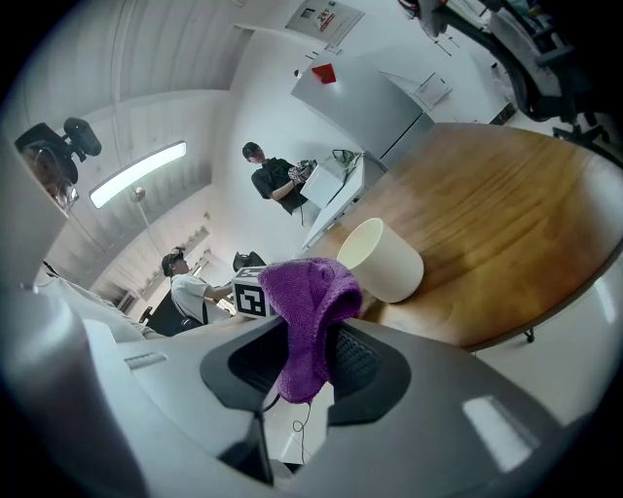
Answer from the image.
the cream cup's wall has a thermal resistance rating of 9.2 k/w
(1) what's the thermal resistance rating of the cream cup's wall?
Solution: 9.2 k/w
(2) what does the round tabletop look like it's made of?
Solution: wood
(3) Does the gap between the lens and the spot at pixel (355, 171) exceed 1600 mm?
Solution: no
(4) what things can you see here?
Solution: purple cloth, cream cup, table, two people, gripper, fridge-like cabinet, ceiling light, black and white marker
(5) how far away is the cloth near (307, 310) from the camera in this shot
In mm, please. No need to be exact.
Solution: 86
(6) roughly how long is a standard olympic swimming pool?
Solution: an olympic swimming pool is 50 metres long.
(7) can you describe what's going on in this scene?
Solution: a gripper is holding up a bunched piece of fabric next to a table in a white room. two people are in the background, one standing at a white table and one lower down nearby, and there's a long bright light overhead.
